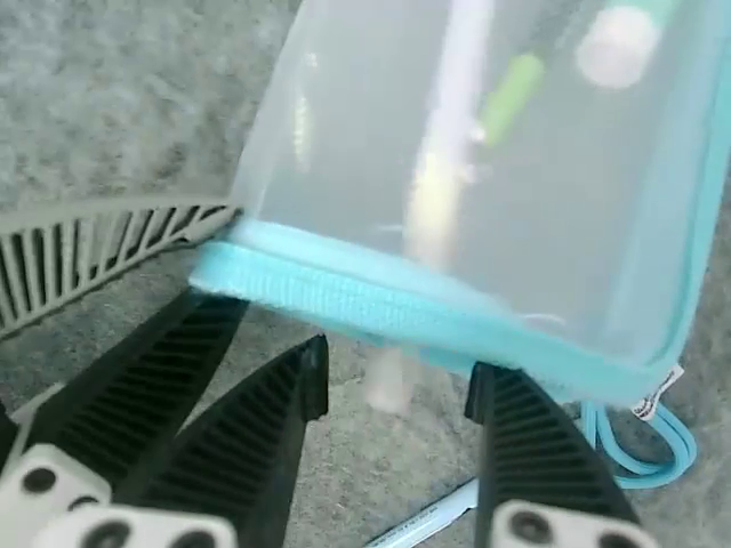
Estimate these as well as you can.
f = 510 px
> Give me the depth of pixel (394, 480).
244mm.
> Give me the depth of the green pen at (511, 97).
182mm.
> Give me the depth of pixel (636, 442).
242mm.
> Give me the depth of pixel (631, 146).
189mm.
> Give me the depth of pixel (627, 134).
188mm.
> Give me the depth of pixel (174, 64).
188mm.
